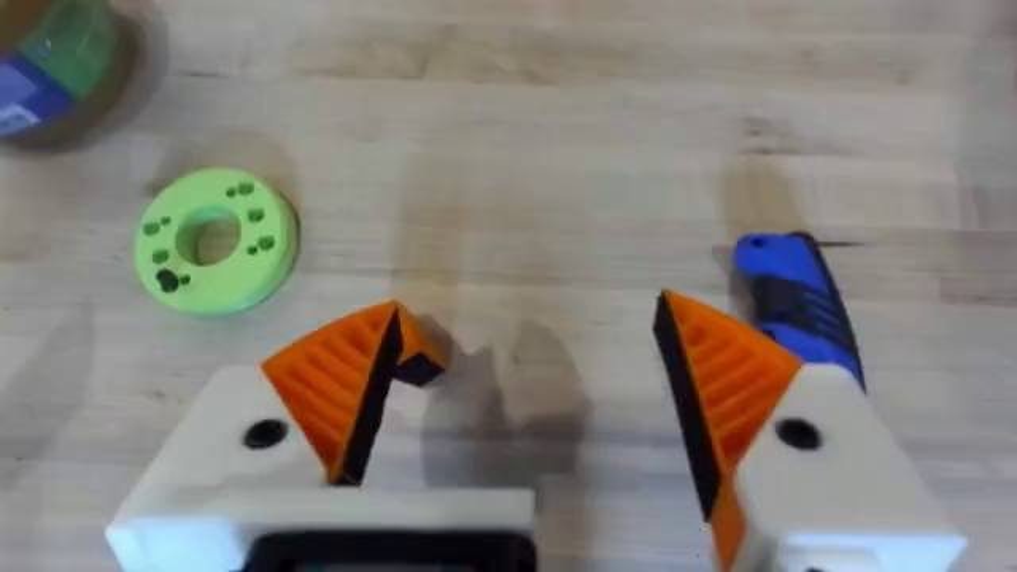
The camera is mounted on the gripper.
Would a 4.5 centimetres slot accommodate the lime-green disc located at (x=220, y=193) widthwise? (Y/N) N
